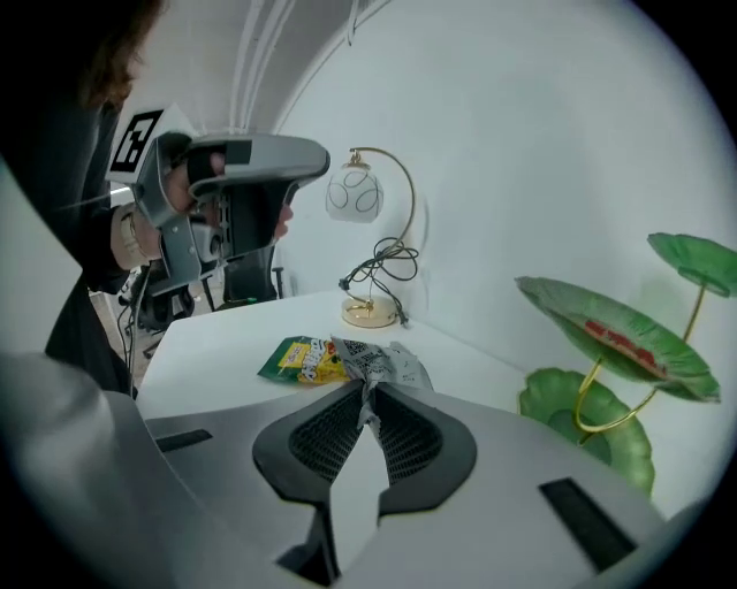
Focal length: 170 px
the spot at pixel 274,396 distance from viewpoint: 21.4 cm
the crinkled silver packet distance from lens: 11.3 cm
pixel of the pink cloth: pink cloth not visible
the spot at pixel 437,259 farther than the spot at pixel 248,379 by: 15.0 cm
